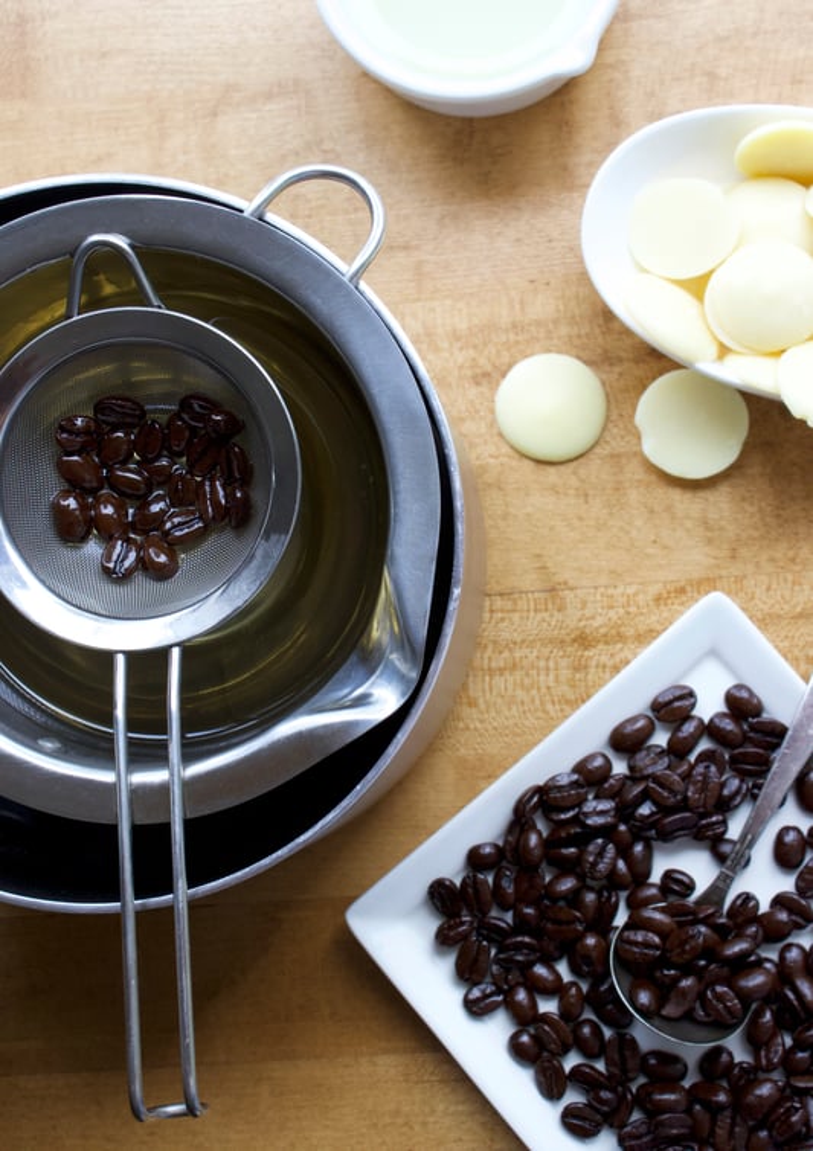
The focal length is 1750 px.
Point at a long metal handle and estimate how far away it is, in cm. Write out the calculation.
Pixel: (177, 897)
Edges: (122, 654), (163, 1116)
Size in pixels = √((163 − 122)² + (1116 − 654)²) = 464 px
True size ≈ 10.4 cm
Depth = focal length × true size / size in pixels = 1750 × 10.4 / 464 = 39.2 cm
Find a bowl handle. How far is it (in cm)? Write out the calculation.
Pixel: (343, 179)
Edges: (278, 176), (383, 238)
Size in pixels = √((383 − 278)² + (238 − 176)²) = 122 px
True size ≈ 2.8 cm
Depth = focal length × true size / size in pixels = 1750 × 2.8 / 122 = 40.2 cm
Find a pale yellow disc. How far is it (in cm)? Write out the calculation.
Pixel: (551, 407)
Edges: (496, 395), (606, 418)
Size in pixels = √((606 − 496)² + (418 − 395)²) = 112 px
True size ≈ 3.2 cm
Depth = focal length × true size / size in pixels = 1750 × 3.2 / 112 = 50.0 cm
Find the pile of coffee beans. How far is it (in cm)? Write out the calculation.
Pixel: (150, 480)
Edges: (51, 505), (247, 456)
Size in pixels = √((247 − 51)² + (505 − 456)²) = 202 px
True size ≈ 5.2 cm
Depth = focal length × true size / size in pixels = 1750 × 5.2 / 202 = 45.0 cm
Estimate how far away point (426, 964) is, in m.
0.49
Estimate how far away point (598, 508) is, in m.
0.50
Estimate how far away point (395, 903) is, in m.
0.49
